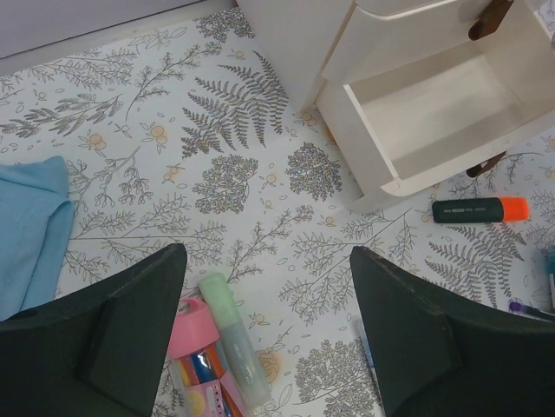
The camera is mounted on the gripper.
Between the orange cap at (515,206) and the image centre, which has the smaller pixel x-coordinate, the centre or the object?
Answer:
the centre
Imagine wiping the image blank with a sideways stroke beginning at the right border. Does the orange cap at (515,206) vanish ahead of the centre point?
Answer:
yes
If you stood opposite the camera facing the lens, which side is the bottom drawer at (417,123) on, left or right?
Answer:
left
